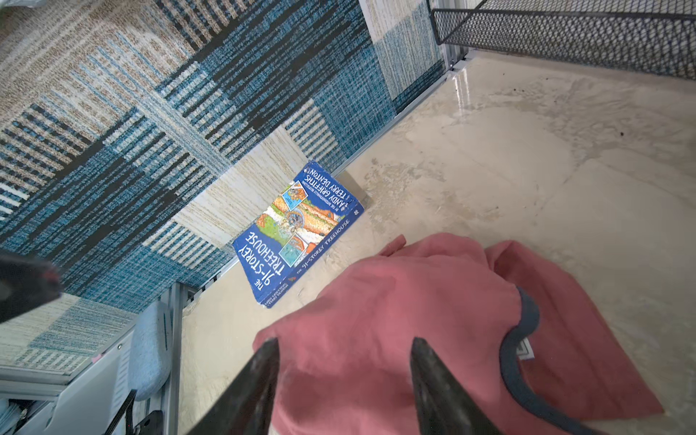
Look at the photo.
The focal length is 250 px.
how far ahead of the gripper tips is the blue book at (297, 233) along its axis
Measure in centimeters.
The blue book at (297, 233): 26.2 cm.

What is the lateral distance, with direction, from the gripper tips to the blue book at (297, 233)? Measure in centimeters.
6.7 cm to the left, more or less.

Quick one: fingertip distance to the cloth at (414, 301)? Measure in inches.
4.1 in from the fingertips.

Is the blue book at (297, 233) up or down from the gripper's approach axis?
Move down.

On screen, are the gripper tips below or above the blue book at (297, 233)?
The gripper tips appear below the blue book at (297, 233) in the shot.

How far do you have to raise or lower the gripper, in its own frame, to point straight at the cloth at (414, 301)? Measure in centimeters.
It's 4.8 cm down in the gripper's frame.

